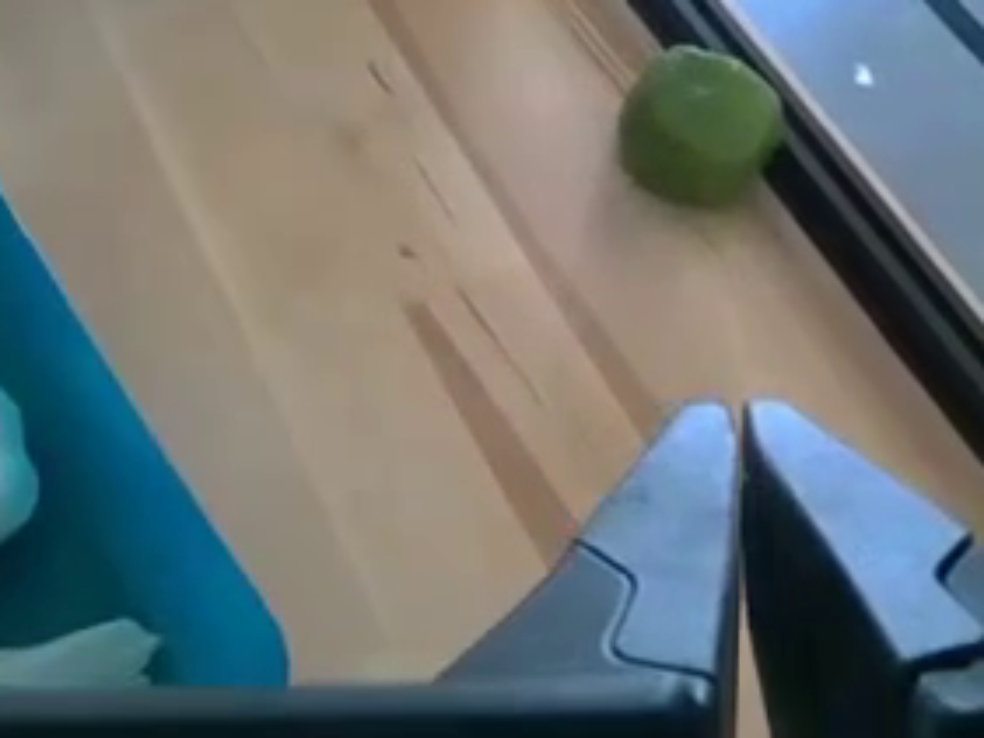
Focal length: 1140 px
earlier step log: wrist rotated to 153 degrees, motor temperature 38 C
- The green fruit at (x=702, y=124): how wide (cm)? Round it. Say it as you would aloud.
- Five centimetres.
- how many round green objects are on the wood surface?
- There's just one.
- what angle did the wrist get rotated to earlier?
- It was rotated to 153 degrees.
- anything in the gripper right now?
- no, nothing
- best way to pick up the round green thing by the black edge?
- gently, gripping around its sides
